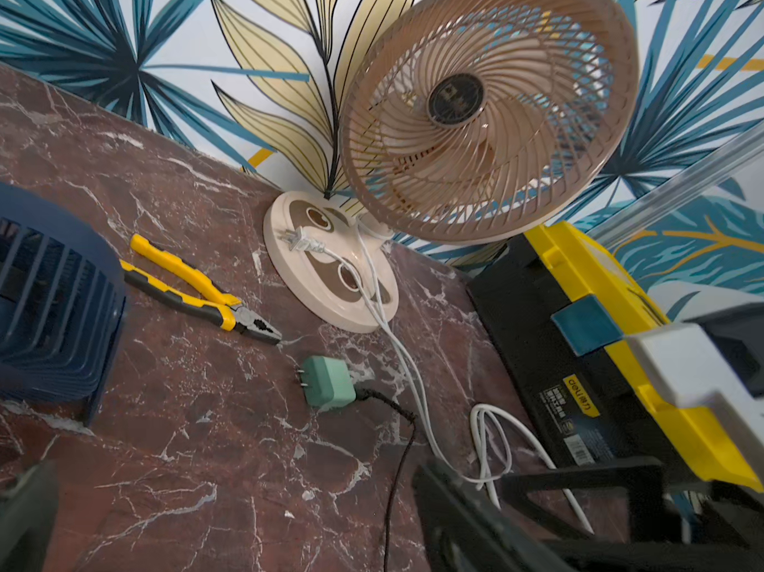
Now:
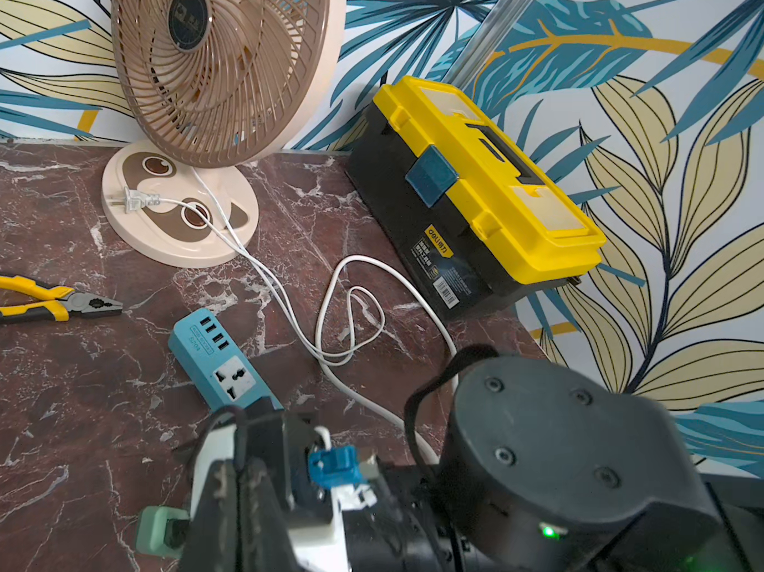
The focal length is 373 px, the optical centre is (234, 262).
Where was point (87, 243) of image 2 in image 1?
[249, 265]
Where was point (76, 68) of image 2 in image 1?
[278, 110]
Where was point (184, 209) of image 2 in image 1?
[341, 266]
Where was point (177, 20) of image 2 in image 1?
[441, 97]
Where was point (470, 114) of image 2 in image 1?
[625, 279]
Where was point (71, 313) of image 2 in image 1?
[237, 325]
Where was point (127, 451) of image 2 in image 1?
[271, 495]
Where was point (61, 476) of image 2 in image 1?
[210, 495]
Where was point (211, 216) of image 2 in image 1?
[362, 282]
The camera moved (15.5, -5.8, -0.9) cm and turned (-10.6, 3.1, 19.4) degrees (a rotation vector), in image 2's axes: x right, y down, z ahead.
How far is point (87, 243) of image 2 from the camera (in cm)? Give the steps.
In image 1: (249, 265)
Lens distortion: small
With the camera's turn undone = (249, 265) rotated by (10.6, -3.1, -19.4) degrees = (218, 195)
Shift in x = 218 − 87 = 131 px
Pixels from centre = 218 − 234 = -16 px
Depth = (focal length × move right − pixels from centre × move ahead) ÷ shift = (373 × 15.5 − (-16) × (-0.9)) ÷ 131 = (5781.5 − 14.4) ÷ 131 = 5767.1 ÷ 131 = 44.0 cm
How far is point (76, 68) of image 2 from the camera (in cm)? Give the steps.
In image 1: (278, 110)
Lens distortion: small, but non-square pixels can throw off triangulation
Estimated depth ≈ 49.1 cm
